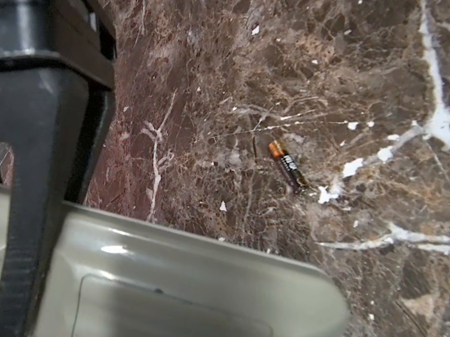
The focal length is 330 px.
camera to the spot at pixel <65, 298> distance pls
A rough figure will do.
9 centimetres
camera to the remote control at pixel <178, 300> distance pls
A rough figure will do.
10 centimetres
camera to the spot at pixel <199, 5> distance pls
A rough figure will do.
35 centimetres
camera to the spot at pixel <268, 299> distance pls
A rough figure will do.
10 centimetres
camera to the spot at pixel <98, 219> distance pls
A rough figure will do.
10 centimetres
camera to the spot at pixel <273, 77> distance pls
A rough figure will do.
31 centimetres
